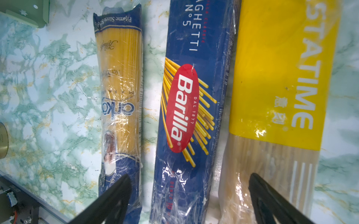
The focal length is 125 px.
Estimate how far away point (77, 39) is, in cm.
24.1
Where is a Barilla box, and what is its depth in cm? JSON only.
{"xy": [190, 106], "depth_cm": 12.4}
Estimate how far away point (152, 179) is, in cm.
19.0
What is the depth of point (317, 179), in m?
0.12
